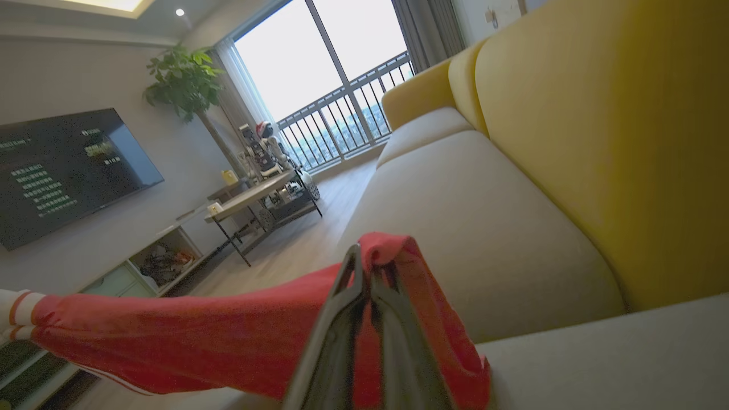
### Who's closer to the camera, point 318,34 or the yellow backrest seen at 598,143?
the yellow backrest seen at 598,143

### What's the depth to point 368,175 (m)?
2.771 meters

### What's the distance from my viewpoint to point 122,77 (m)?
2.402 meters

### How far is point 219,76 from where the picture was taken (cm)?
321.2 centimeters

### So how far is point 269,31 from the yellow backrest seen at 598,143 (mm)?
3599 millimeters

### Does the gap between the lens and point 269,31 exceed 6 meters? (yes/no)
no

